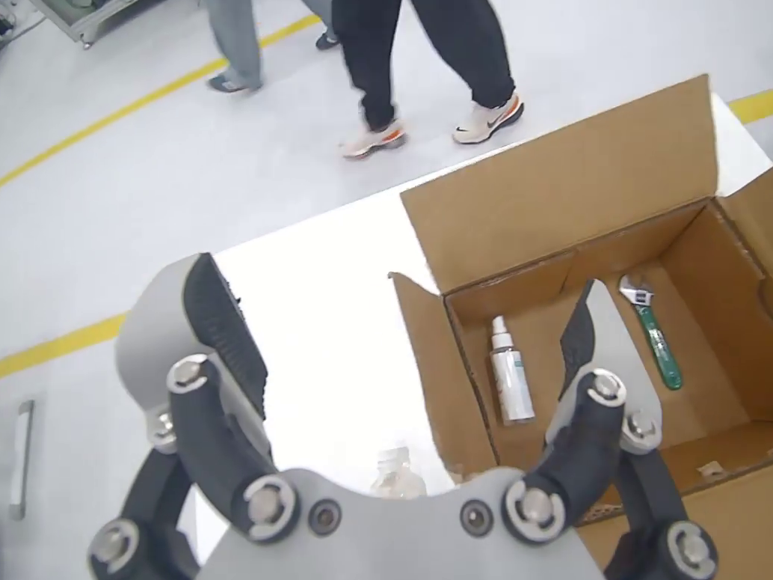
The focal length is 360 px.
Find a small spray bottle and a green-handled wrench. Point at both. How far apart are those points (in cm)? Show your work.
Small spray bottle: pixel (505, 359), depth ≈ 45.2 cm
Green-handled wrench: pixel (638, 293), depth ≈ 44.8 cm
Offset in the image plane ≈ 18.9 cm
Depth offset = 45.2 − 44.8 = 0.4 cm
Total distance = √(offset in the image plane² + depth offset²) = √(18.9² + 0.4²) = 18.9 cm
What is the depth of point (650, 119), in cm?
30.7
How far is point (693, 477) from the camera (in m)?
0.287
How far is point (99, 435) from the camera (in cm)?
129.7
